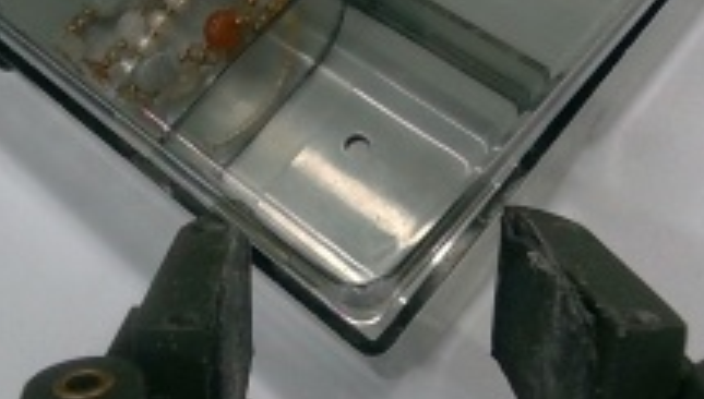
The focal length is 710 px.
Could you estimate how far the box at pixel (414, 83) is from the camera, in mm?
163 millimeters
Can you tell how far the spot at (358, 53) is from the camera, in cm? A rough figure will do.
17 centimeters
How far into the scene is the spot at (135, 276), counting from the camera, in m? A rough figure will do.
0.16 meters
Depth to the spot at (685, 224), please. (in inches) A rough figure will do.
6 inches
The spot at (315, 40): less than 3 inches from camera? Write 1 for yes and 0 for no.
0
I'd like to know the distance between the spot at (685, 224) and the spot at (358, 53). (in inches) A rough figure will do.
3 inches
